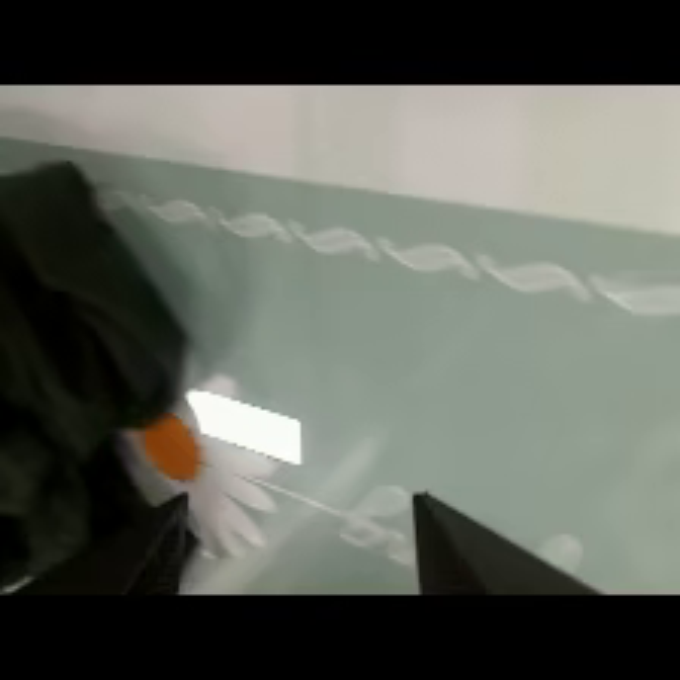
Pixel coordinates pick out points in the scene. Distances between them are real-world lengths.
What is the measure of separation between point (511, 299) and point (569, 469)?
2.60 inches

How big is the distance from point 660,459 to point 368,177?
138mm

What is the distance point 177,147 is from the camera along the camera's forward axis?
28.1 cm

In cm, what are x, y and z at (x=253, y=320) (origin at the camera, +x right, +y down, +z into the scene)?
(-1.8, -2.5, 29.8)

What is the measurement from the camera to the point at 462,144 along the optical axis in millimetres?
225

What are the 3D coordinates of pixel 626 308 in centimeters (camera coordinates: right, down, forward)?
(10.5, -2.2, 22.0)

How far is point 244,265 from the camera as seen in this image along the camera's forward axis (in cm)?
28.9

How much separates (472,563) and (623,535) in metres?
0.128

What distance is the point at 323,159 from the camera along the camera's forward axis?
0.251 m

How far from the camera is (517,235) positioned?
8.98 inches

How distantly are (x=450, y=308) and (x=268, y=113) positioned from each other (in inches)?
3.82

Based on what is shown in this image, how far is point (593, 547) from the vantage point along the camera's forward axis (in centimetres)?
25.7

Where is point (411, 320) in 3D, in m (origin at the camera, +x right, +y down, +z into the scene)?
(0.043, -0.022, 0.260)

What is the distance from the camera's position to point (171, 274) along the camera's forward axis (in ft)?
1.022

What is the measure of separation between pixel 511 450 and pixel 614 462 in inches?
1.39

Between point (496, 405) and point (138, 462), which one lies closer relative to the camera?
point (496, 405)

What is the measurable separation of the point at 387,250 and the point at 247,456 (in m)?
0.130

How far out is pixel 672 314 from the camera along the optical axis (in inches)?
8.43

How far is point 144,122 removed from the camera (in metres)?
0.284

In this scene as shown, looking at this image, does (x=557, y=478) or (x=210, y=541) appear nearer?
(x=557, y=478)

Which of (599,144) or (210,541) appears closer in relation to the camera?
(599,144)
